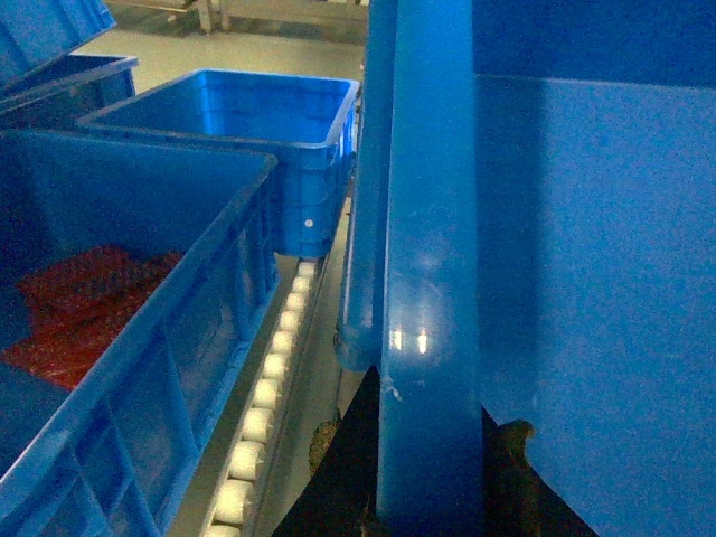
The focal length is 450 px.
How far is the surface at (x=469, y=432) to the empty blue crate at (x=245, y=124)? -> 35.5 inches
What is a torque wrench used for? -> It is used to tighten a bolt or nut to a chosen amount of torque.
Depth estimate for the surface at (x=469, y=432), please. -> 2.7 inches
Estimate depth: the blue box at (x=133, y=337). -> 10.0 inches
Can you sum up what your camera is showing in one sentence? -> I see several blue plastic bins, one of them holding something red, beside a row of pale rollers, with a blue bin's rim very close to my camera.
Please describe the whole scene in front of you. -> Blue plastic bins fill most of the view, with a large one on the right whose thick rim is very close to my camera. On the left is a bin with crumpled-looking red material inside, and another blue bin stands behind it. A line of pale rollers runs between the bins, and dark parts, probably of my gripper, show at the bottom edge.
